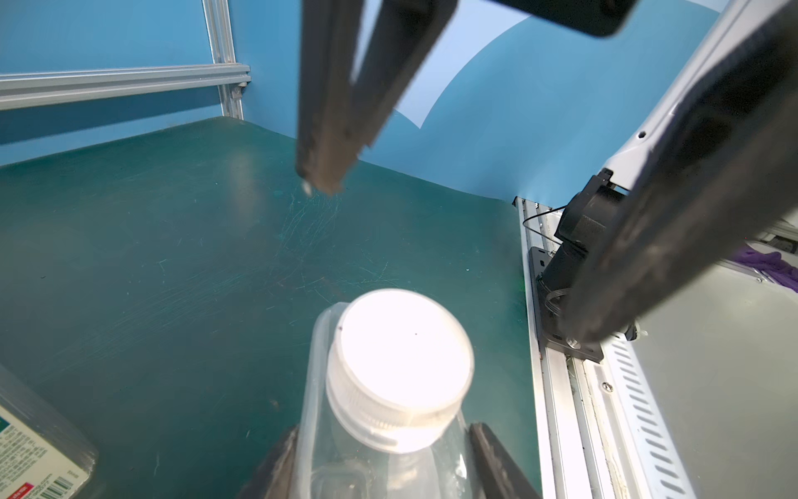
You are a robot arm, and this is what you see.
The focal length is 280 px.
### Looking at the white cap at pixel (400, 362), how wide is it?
approx. 1.5 in

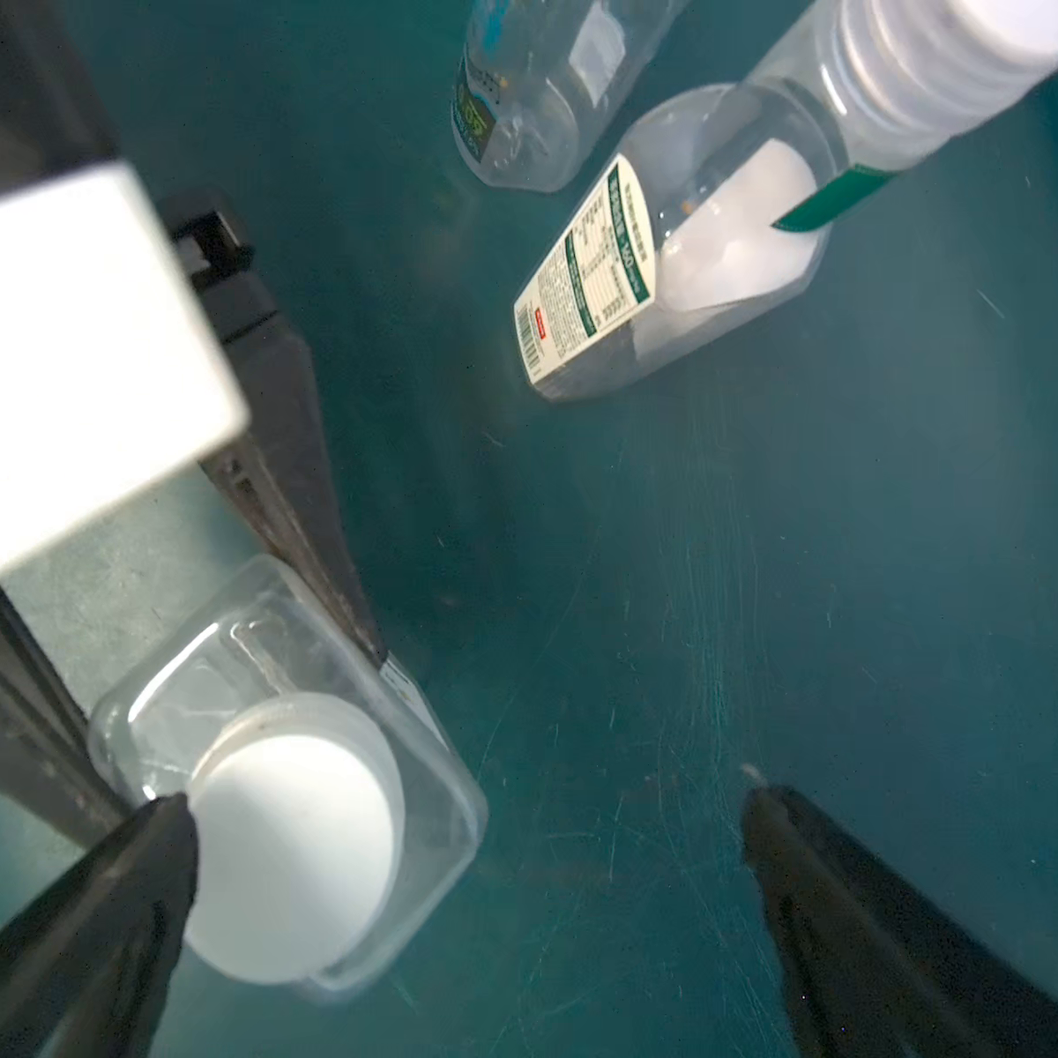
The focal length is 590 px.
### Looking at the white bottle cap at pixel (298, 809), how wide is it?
approx. 1.3 in

